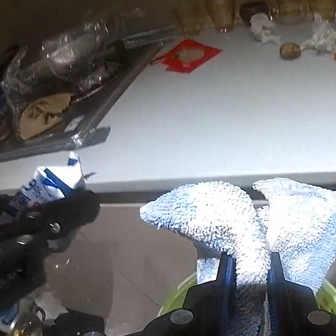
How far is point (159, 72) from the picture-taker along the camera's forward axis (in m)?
0.571

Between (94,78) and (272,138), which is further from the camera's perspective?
(94,78)

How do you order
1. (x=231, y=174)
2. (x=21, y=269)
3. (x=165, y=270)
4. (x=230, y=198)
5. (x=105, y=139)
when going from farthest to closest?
(x=165, y=270) > (x=105, y=139) > (x=231, y=174) > (x=230, y=198) > (x=21, y=269)

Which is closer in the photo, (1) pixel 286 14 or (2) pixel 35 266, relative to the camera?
(2) pixel 35 266

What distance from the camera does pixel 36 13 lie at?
0.831 m

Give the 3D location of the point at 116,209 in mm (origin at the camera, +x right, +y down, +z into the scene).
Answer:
(-75, 57, 410)

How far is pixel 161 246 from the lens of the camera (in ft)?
1.486

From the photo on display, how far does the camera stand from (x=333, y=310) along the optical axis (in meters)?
0.290

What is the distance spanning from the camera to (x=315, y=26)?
1.513ft

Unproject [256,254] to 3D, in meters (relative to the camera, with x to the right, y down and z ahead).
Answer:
(0.033, 0.033, 0.104)

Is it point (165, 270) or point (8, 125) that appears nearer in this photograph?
point (165, 270)

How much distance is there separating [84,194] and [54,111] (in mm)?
473

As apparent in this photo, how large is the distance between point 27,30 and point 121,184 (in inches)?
34.62

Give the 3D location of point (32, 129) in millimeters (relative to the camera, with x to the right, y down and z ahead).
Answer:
(-281, -79, 546)

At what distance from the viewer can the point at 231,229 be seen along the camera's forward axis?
11.0 cm

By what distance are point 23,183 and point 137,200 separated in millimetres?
217

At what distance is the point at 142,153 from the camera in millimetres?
373

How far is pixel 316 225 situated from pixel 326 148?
191mm

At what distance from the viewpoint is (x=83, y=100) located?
0.584m

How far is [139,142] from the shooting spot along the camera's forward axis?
395 millimetres

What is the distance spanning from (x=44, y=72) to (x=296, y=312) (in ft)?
1.889

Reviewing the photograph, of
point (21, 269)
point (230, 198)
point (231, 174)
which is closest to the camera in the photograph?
point (21, 269)

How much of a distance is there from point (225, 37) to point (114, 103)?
305 millimetres
